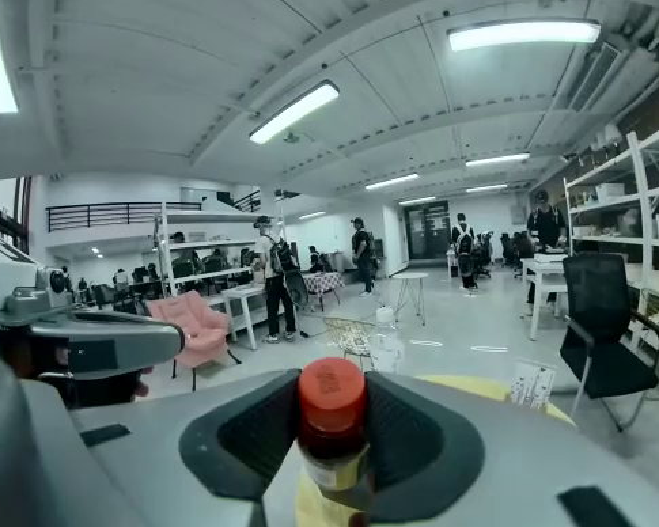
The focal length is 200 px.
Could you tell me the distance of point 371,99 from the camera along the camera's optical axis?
2199 mm

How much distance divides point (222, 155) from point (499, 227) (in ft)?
21.91

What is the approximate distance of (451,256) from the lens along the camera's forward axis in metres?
4.73

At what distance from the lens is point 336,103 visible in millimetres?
2253

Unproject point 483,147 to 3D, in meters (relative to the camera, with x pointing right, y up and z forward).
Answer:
(3.091, 2.388, 3.286)

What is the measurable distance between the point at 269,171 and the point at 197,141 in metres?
1.75

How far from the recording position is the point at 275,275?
8.833 ft

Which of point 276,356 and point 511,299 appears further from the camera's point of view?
point 511,299

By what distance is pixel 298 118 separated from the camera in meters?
1.92

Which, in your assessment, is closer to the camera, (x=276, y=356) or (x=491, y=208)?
(x=276, y=356)

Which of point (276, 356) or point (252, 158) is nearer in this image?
point (276, 356)

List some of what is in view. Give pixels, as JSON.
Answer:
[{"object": "small bottle", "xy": [333, 436]}]

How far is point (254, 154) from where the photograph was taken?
332.5cm

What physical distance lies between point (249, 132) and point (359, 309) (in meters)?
3.40

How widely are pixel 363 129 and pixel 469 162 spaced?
2.21 meters

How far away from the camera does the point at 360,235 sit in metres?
4.62

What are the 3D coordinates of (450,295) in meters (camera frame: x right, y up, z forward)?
(2.369, -0.612, 3.648)

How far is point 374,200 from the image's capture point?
5.06 metres
